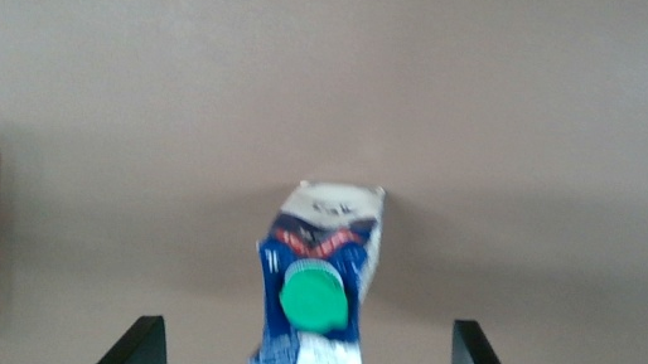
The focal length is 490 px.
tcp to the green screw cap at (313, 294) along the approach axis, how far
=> Around 3.0 in
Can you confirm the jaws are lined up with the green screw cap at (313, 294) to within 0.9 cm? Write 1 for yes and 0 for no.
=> 0
